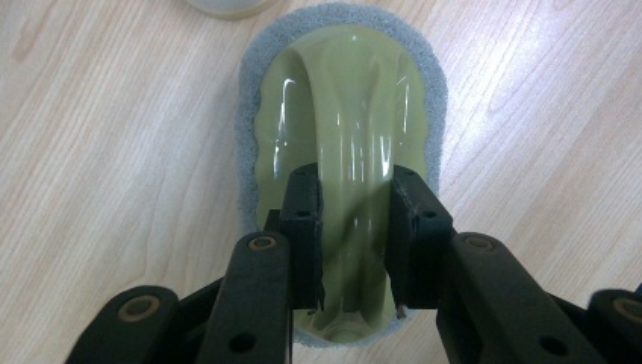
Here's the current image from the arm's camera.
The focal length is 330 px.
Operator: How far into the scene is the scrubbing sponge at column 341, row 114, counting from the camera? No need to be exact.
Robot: 4in
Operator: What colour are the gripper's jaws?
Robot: The gripper's jaws are black.
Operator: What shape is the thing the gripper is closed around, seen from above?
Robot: It is a long oval with rounded ends.
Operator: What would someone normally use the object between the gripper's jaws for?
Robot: scrubbing surfaces clean
